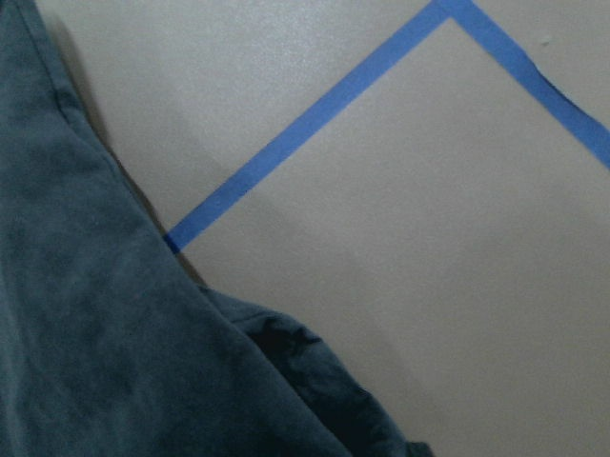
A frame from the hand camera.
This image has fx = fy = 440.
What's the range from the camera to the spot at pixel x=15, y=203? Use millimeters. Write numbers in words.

one hundred seventy-one millimetres

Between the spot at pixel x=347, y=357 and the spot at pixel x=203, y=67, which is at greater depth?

the spot at pixel x=203, y=67

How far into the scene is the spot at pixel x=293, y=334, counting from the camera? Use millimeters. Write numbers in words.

one hundred sixty-five millimetres

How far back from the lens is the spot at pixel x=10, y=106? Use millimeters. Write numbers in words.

one hundred eighty-one millimetres

